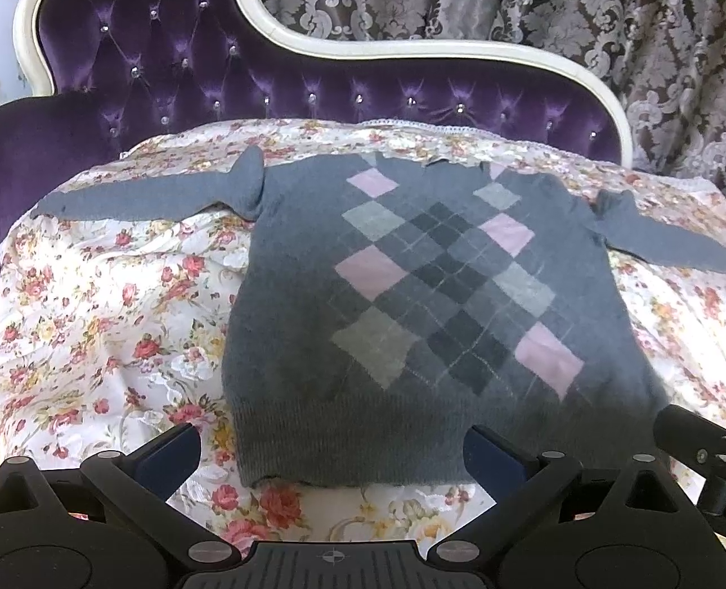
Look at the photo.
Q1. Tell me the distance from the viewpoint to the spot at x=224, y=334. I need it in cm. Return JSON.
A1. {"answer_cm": 29.5}

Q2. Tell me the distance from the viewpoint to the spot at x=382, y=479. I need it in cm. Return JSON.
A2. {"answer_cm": 21.0}

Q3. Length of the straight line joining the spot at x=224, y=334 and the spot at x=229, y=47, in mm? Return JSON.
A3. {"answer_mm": 647}

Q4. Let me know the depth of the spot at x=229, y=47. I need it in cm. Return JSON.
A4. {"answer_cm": 67.0}

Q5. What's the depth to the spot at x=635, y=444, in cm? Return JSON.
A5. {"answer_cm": 22.3}

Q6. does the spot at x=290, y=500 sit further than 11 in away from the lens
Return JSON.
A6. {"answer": false}

